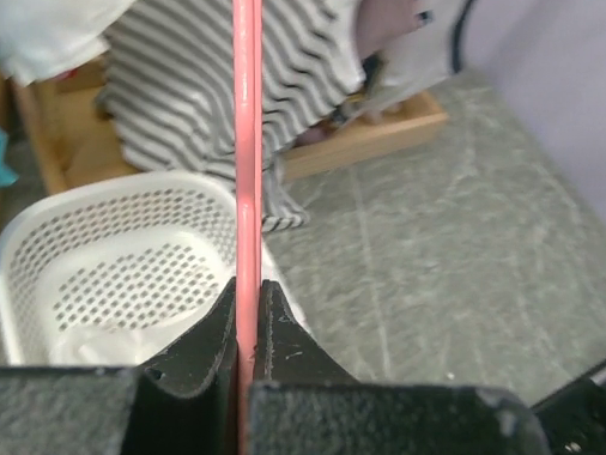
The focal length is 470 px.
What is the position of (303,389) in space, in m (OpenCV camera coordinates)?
(0.000, 0.011, 0.033)

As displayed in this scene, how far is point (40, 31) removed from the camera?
277mm

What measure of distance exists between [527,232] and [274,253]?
1.329 feet

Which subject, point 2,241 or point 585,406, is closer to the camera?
point 2,241

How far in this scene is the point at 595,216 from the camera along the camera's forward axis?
79.9 centimetres

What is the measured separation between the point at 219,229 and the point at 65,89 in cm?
30.0

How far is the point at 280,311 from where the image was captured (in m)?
0.113

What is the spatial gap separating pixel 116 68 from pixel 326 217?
1.023ft

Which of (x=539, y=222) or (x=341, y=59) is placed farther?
(x=539, y=222)

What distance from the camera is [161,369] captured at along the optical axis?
0.076m

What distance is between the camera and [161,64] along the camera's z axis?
1.600 feet

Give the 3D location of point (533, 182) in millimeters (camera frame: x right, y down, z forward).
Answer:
(382, -74, 797)

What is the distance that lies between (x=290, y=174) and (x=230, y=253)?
16.1 cm

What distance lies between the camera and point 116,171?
56.9 centimetres

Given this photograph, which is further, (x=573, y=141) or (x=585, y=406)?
(x=573, y=141)

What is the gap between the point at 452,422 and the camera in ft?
0.104

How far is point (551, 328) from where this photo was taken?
0.646m

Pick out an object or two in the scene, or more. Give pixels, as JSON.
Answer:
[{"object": "hanger wire", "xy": [244, 123]}]
